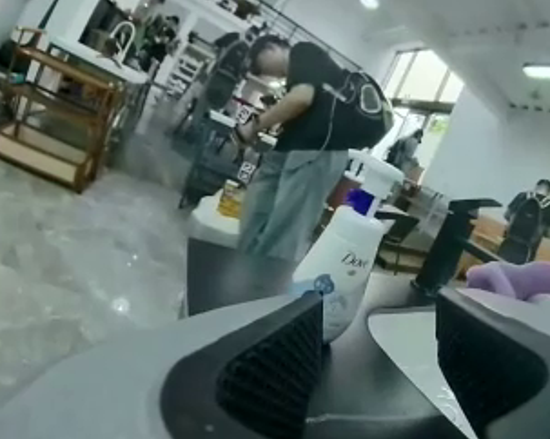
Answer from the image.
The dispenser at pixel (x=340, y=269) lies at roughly 0.23 m from the camera.
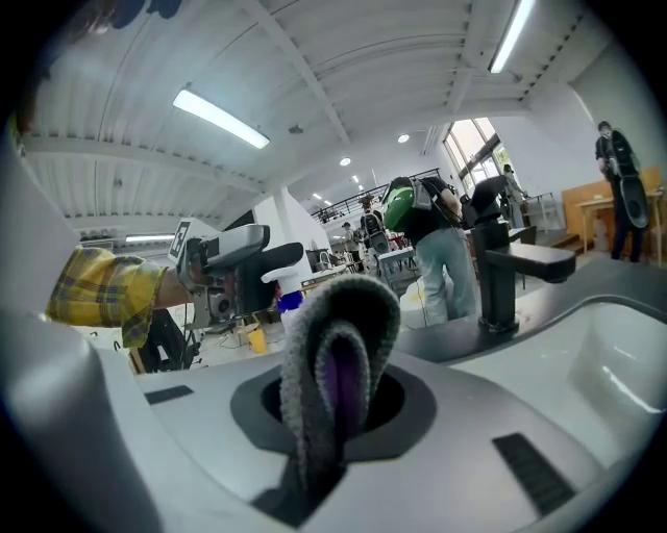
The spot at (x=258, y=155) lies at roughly 2.10 m from the camera.
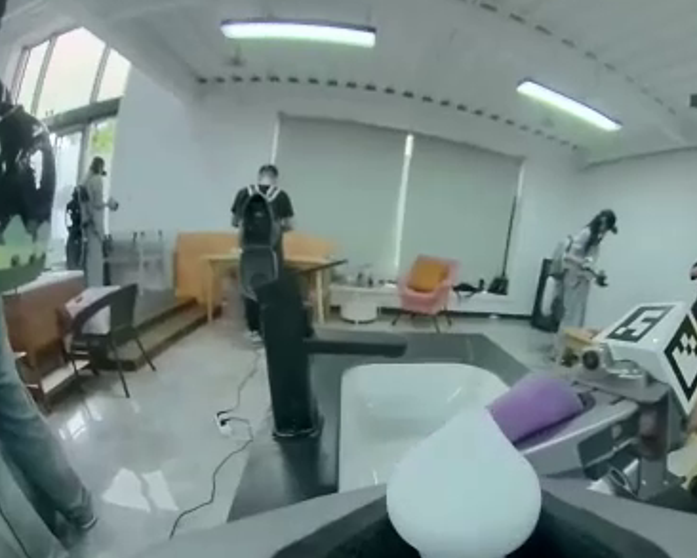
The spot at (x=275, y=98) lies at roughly 3.85 m from the camera.
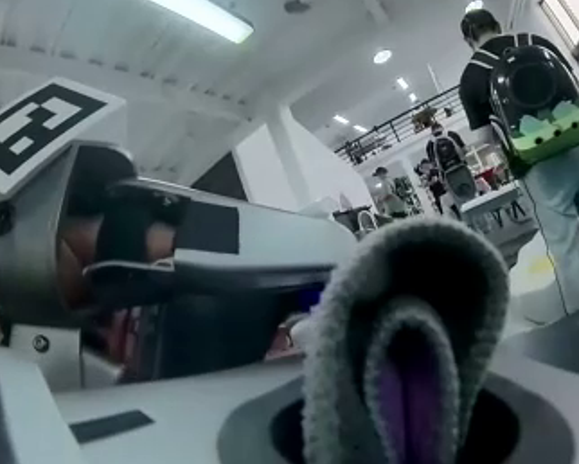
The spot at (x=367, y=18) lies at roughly 2.23 m from the camera.
